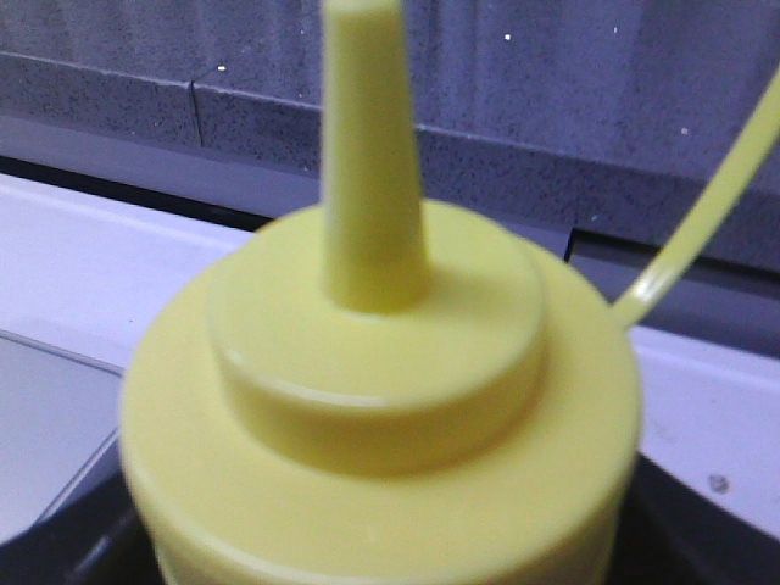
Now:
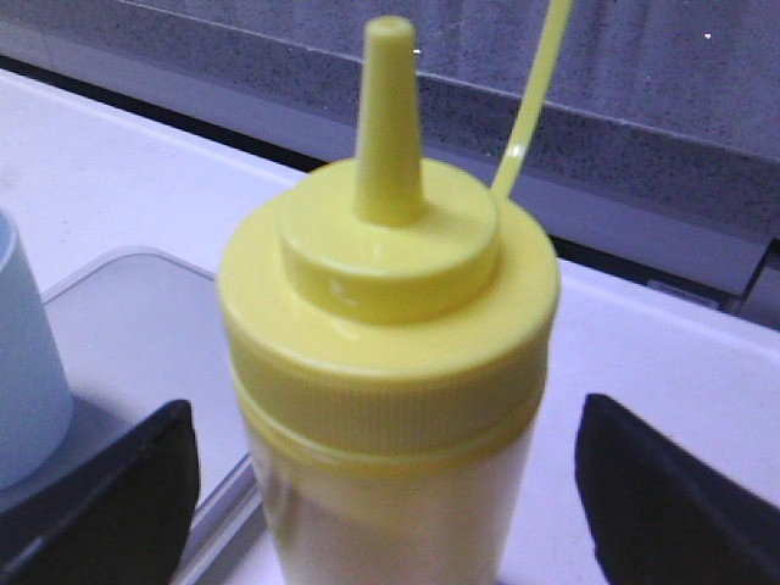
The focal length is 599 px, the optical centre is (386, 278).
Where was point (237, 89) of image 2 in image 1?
[35, 120]
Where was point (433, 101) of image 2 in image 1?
[241, 118]
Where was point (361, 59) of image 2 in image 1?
[160, 79]
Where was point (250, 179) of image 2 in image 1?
[63, 215]
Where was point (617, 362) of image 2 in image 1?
hidden
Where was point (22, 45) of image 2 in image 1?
out of view
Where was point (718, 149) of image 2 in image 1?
[508, 146]
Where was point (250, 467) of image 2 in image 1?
hidden
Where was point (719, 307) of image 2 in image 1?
hidden
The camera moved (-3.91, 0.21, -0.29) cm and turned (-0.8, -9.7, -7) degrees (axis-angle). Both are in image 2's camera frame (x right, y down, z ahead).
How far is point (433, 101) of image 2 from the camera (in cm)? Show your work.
Match in image 1: (241, 118)
Lens distortion: small
Corrected for the turn = (241, 118) rotated by (0.8, 9.7, 7) degrees = (365, 103)
Parallax in x = 365 - 433 = -68 px
Pixels from centre = 365 - 386 = -21 px
Depth = (focal length * move right - pixels from centre * move ahead) / parallax = (599 * (-3.91) - (-21) * (-0.29)) / (-68) = (-2342.09 - 6.09) / (-68) = -2348.18 / (-68) = 34.5 cm
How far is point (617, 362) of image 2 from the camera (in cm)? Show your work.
Match in image 1: hidden, so can't triangulate
Estimated depth: about 30.9 cm
